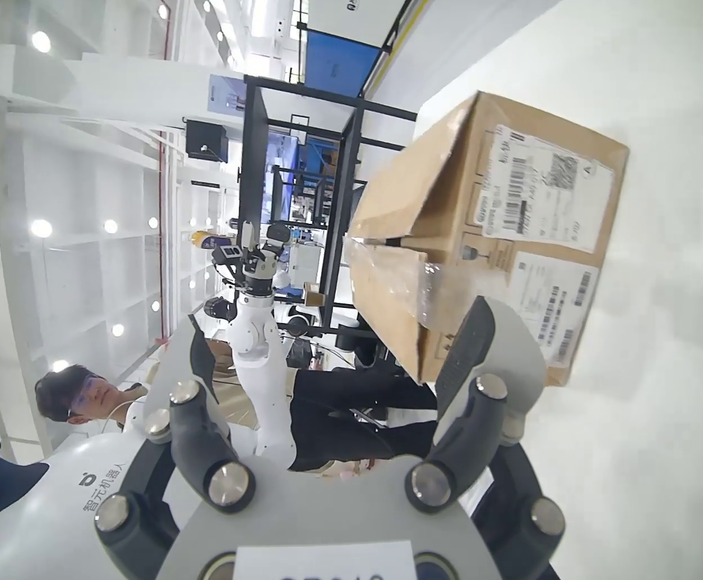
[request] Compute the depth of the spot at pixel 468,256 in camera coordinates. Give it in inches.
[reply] 8.8 inches.
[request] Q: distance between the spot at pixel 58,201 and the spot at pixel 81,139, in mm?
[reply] 951 millimetres.
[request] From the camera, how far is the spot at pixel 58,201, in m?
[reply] 3.369 metres.
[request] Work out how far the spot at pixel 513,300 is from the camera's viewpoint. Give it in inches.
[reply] 9.5 inches.
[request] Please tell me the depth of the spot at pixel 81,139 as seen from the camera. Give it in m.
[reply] 3.478 metres.
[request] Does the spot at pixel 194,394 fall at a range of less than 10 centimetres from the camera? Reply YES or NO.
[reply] YES.
